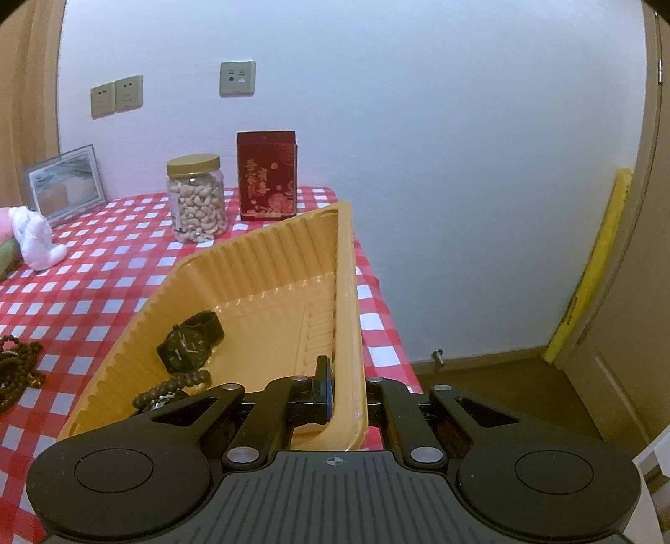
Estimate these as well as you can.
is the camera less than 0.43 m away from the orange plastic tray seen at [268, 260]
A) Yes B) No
A
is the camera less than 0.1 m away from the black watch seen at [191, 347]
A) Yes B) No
B
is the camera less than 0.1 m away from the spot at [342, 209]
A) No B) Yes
A
